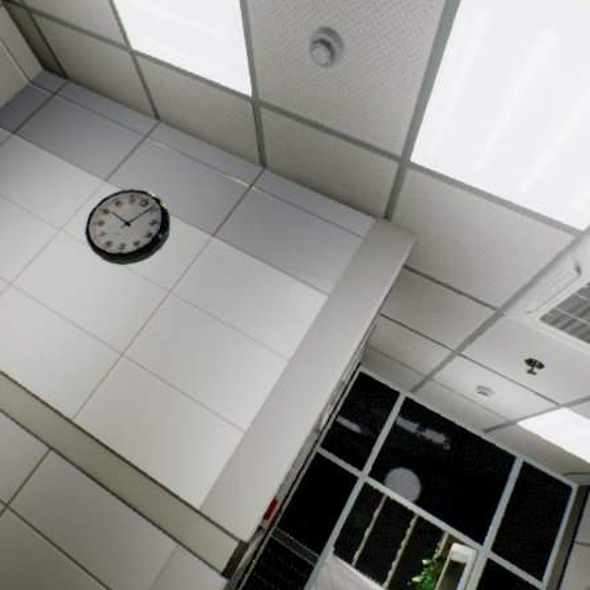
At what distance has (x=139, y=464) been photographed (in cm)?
232

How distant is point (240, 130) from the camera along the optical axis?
2958 mm

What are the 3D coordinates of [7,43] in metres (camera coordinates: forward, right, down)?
(3.37, -2.31, -2.00)

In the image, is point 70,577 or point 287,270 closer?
point 70,577

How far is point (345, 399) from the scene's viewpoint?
5720 millimetres

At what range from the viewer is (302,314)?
2.69m

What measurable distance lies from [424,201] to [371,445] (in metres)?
3.84

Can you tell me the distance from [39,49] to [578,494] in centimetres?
727

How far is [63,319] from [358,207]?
2.12 metres

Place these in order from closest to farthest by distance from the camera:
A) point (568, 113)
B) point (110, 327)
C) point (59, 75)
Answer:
1. point (568, 113)
2. point (110, 327)
3. point (59, 75)

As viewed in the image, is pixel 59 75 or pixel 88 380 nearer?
pixel 88 380

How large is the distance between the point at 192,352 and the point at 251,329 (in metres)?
0.39

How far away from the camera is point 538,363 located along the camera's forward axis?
134 inches

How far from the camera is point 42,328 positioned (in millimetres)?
2686

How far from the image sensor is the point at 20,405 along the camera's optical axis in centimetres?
243

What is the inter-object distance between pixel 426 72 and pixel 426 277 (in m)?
1.63

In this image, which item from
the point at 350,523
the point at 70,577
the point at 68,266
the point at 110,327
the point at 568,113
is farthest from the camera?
the point at 350,523

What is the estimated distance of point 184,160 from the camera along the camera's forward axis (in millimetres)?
3249

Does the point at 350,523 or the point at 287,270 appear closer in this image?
the point at 287,270

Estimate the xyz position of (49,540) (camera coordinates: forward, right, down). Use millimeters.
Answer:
(2170, -1314, 1314)

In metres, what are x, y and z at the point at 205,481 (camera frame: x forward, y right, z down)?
(2.28, -0.50, 1.04)

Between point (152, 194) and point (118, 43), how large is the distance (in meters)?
1.02

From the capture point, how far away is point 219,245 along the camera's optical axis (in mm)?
2917
